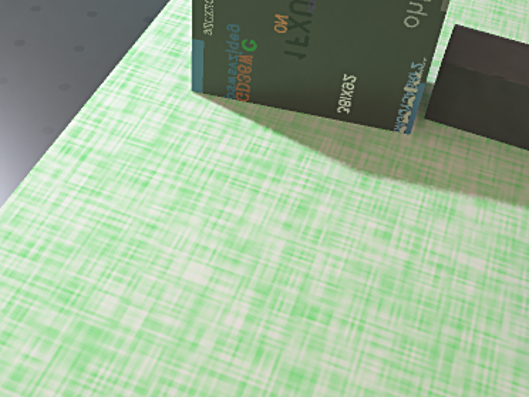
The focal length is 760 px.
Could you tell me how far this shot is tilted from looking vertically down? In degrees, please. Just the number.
41

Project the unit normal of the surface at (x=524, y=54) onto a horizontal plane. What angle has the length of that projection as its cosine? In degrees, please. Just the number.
90

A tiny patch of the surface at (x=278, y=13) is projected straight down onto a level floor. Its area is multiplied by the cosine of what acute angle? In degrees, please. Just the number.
90

